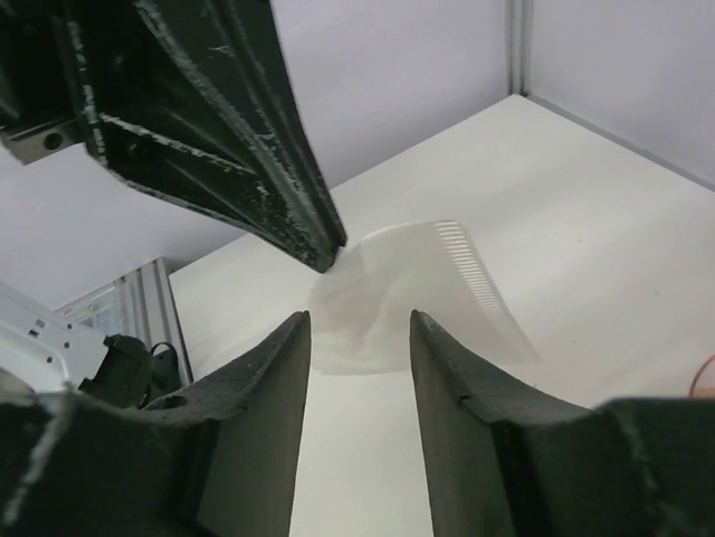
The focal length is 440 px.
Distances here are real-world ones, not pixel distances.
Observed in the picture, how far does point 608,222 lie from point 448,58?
1.280 ft

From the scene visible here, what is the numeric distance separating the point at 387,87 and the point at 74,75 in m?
0.68

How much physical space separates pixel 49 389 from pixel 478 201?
566 mm

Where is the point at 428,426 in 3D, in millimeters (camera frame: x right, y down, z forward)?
(16, 38, 106)

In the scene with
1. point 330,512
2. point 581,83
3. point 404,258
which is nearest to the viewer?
point 404,258

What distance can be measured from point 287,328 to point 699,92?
25.71 inches

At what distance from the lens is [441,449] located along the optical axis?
89 mm

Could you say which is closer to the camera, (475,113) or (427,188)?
(427,188)

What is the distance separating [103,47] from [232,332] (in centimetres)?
52.1

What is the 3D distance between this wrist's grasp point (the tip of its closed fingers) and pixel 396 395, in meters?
0.36

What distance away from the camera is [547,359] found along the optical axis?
0.47 metres

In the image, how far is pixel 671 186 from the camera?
1.912ft

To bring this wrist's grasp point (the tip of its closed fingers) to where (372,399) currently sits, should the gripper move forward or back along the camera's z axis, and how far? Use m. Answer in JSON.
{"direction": "forward", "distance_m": 0.340}

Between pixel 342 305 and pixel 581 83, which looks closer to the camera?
pixel 342 305

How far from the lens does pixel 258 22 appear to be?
11.8 centimetres

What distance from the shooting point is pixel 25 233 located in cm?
63.6

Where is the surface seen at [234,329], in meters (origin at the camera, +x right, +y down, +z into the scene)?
(-0.179, 0.081, 0.608)

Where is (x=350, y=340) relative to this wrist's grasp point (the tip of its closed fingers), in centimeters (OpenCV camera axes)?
(-0.4, 1.0, 1.9)

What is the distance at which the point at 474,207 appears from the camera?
2.120 feet

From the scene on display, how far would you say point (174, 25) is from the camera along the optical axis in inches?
4.02

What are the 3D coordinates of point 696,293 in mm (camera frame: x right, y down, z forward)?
(369, 25, 476)

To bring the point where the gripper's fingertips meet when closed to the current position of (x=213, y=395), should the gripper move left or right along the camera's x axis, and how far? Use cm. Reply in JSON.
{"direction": "left", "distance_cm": 2.6}

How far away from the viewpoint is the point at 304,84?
2.211 ft

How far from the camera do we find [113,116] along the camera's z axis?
128mm

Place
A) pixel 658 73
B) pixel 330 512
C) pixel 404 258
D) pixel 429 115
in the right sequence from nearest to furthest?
pixel 404 258, pixel 330 512, pixel 658 73, pixel 429 115

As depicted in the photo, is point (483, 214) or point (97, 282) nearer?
point (483, 214)

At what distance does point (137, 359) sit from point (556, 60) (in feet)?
2.52
